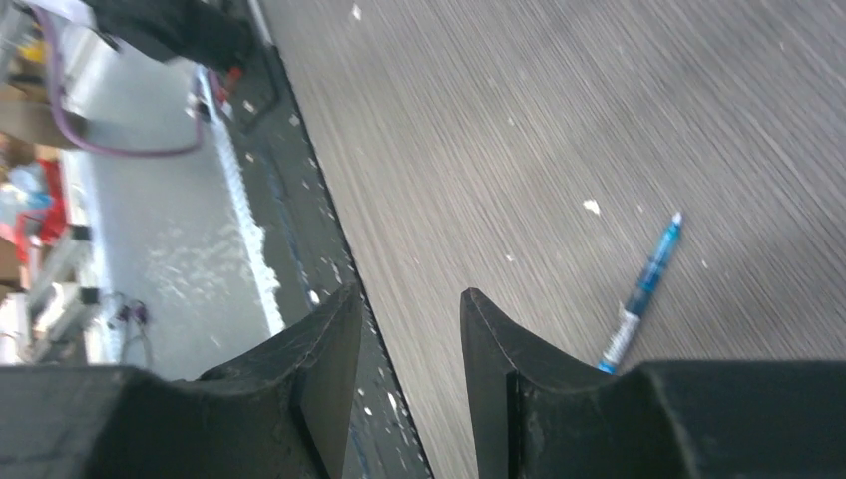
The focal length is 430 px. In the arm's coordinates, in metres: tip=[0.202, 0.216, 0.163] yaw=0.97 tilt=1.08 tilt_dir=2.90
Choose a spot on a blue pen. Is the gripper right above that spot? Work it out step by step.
Blue pen: at (650, 274)
Where the gripper would land: (543, 292)
Gap right in the image ≈ 0.064 m
Gap up in the image ≈ 0.010 m
Image right, in the arm's axes = (cos(yaw), sin(yaw)) = (cos(0.97), sin(0.97)) = (0.565, 0.825)
Image up, in the arm's axes = (-sin(yaw), cos(yaw)) = (-0.825, 0.565)
Move = gap right × image right + gap up × image up = 0.064 × (0.565, 0.825) + 0.010 × (-0.825, 0.565) = (0.028, 0.058) m
Goal = tip + move = (0.202, 0.216) + (0.028, 0.058) = (0.230, 0.274) m
Length of the move = √(0.028² + 0.058²) = 0.064 m
Lined up (within 0.02 m)? 0.064 ≥ 0.02, so no
